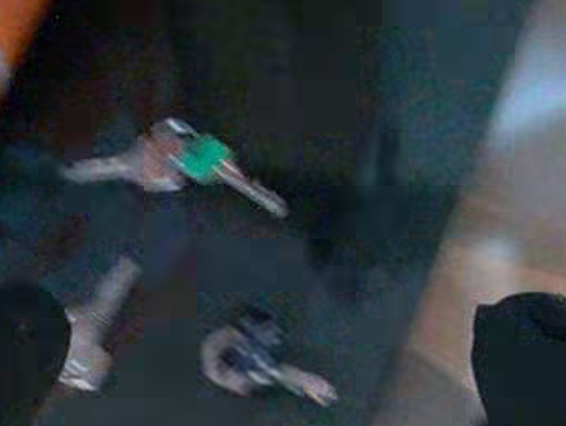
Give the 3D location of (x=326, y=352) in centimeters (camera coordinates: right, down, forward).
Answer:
(1.4, 4.5, 21.5)

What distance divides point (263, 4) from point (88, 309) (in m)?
0.15

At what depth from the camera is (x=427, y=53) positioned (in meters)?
0.27

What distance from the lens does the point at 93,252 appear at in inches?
9.28

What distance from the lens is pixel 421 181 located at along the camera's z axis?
0.807 ft

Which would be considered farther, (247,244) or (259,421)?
(247,244)

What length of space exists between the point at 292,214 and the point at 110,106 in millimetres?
89

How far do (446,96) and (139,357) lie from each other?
0.487 feet

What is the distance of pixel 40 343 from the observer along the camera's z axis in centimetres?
8.9

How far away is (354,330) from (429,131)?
0.271 feet

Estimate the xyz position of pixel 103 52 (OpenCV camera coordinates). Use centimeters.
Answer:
(-7.6, -6.8, 28.2)

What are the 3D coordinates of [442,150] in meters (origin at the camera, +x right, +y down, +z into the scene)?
(0.056, -0.022, 0.252)

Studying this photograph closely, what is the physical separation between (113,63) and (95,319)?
0.371 ft

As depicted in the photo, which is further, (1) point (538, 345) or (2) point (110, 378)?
(2) point (110, 378)

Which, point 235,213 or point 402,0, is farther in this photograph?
point 402,0

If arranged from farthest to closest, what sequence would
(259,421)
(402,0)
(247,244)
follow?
(402,0), (247,244), (259,421)

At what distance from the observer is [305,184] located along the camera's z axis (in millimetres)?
246

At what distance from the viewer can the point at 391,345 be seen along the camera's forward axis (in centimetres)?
21.6

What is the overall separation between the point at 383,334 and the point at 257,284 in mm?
44

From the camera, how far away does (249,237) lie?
9.31 inches

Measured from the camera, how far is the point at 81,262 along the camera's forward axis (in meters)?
0.23

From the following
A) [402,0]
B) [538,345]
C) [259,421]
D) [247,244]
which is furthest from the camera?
[402,0]

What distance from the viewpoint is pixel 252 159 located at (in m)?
0.25
